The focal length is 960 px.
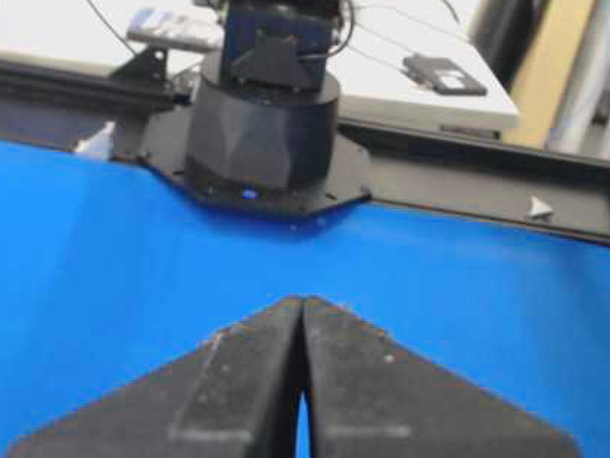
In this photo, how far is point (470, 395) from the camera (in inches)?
3.98

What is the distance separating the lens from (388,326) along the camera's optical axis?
673mm

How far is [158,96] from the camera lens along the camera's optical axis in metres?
0.88

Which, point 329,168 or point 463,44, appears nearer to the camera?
point 329,168

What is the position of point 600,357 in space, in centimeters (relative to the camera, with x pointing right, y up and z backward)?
(21.2, -9.2, -68.3)

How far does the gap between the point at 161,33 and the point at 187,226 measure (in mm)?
484

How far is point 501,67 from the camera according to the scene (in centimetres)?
243.9

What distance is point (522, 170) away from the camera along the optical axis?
924 mm

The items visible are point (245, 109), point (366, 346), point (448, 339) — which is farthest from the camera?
point (245, 109)

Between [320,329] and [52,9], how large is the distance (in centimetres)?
111.3

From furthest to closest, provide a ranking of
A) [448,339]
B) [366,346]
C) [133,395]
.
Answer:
[448,339] → [366,346] → [133,395]

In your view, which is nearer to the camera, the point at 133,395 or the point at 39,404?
the point at 133,395

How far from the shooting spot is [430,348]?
0.66 metres

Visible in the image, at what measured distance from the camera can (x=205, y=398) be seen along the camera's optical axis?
0.10m

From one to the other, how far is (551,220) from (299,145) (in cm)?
24.2

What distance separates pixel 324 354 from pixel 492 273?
0.65m

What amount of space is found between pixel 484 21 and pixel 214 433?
2424 millimetres

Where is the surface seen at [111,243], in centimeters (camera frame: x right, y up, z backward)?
(-14.0, -1.1, -69.4)

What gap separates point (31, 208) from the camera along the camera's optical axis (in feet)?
2.33

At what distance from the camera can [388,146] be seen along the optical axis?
0.92 metres

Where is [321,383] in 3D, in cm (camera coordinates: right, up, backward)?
(0.2, -1.8, -10.8)

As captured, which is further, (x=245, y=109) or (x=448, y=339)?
(x=245, y=109)

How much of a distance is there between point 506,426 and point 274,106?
67.2 cm
